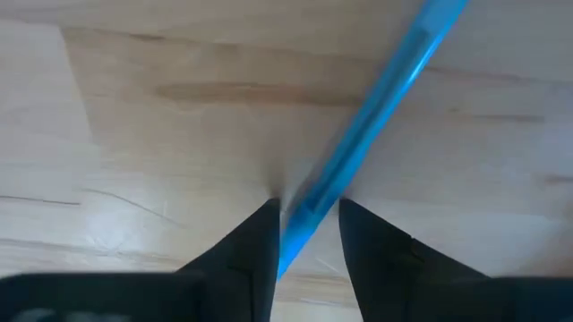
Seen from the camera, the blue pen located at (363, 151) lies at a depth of 90 mm.
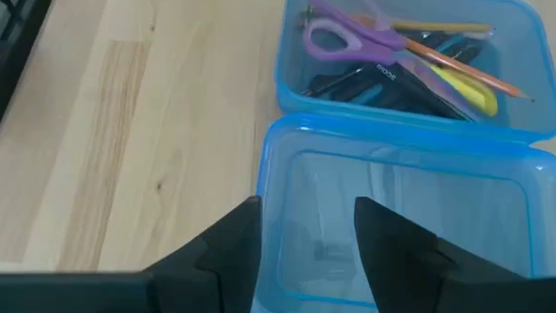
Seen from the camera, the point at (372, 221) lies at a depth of 89 mm.
